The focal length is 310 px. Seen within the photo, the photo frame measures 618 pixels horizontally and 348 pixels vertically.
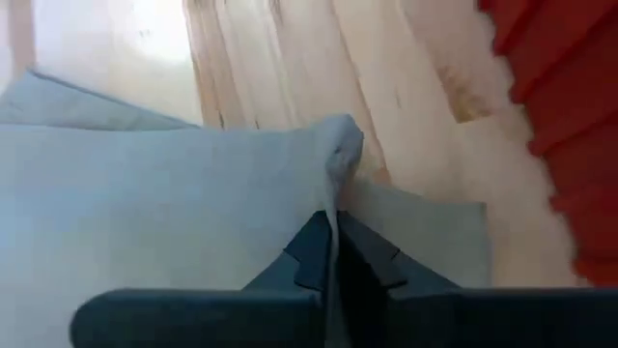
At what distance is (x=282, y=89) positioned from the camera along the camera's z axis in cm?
18.0

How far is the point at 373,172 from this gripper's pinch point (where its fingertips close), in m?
0.065

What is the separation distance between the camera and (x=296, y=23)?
0.194 metres

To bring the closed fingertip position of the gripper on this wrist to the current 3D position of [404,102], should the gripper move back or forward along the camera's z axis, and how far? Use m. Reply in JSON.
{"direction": "forward", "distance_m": 0.069}

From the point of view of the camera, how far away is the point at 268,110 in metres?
0.177

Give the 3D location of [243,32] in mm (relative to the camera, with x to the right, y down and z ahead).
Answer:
(-40, -88, 193)

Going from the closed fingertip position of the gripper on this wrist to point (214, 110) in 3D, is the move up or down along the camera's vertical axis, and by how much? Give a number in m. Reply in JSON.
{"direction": "up", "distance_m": 0.055}

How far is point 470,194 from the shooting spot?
0.163 m

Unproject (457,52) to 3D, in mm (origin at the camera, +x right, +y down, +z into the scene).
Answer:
(89, -73, 184)

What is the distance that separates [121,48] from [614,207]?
263 mm

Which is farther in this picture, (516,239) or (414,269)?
(516,239)

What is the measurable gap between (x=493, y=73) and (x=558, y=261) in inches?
4.15

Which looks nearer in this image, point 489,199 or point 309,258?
point 309,258

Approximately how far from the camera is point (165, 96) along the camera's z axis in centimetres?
18.0

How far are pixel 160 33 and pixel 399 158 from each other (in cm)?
16.5

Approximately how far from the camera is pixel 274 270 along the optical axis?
2.56 inches

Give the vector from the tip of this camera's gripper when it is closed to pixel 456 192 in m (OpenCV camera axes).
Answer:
(0.067, -0.009, 0.054)

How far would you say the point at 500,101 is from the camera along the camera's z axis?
6.88 inches

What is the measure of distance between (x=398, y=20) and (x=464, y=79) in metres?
0.055

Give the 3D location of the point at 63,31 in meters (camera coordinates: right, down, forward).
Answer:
(-0.153, -0.090, 0.194)

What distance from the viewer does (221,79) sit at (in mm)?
183

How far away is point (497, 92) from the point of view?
0.176m

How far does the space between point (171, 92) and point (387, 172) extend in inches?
5.16

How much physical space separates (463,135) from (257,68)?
123mm
